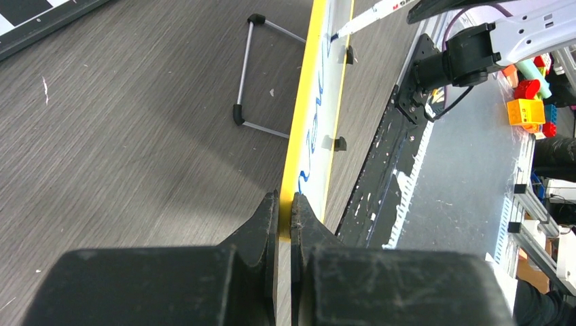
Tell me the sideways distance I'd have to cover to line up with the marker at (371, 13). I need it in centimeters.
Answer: 5.8 centimeters right
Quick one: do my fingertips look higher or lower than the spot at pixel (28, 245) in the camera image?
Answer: Higher
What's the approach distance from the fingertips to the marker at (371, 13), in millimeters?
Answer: Approximately 119 millimeters
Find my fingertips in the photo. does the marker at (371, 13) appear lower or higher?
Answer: Higher
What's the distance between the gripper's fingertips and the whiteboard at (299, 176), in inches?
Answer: Approximately 0.8 inches
